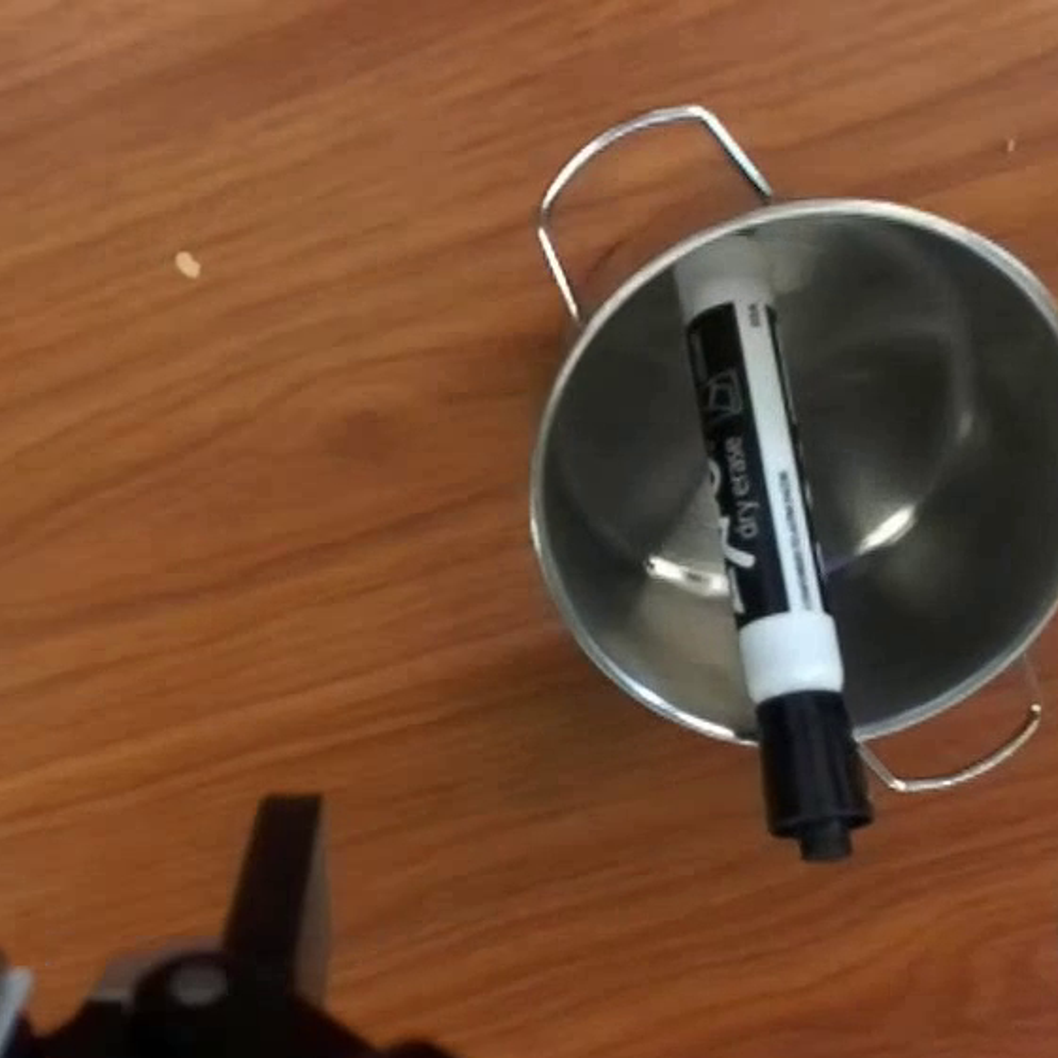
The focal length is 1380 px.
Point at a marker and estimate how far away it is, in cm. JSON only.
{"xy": [815, 794], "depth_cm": 24.4}
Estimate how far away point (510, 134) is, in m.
0.28
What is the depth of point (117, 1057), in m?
0.11
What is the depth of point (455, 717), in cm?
34.0
